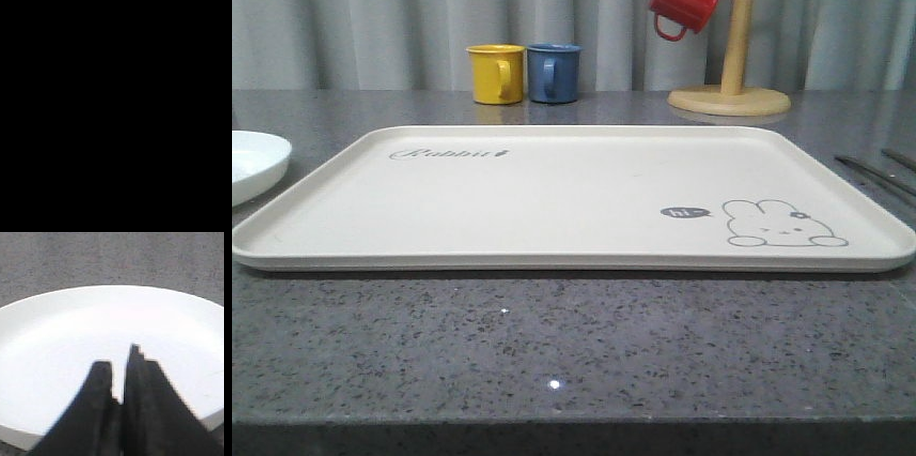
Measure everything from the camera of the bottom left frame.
Depth estimate for the surface at (x=102, y=331), please.
=> Around 0.382 metres
Relative to the camera, is the surface at (x=188, y=428) farther off than the round white plate at (x=104, y=350)? True or false?
=> False
Of the surface at (x=195, y=441) and the surface at (x=6, y=341), which has the smaller depth?
=> The surface at (x=195, y=441)
distance camera the surface at (x=210, y=437)
=> Around 0.087 metres
Depth-wise, the surface at (x=33, y=311) or the surface at (x=11, y=430): which comes first?
=> The surface at (x=11, y=430)
How far is the round white plate at (x=104, y=350) to the surface at (x=11, y=430)?
=> Around 0.120 metres
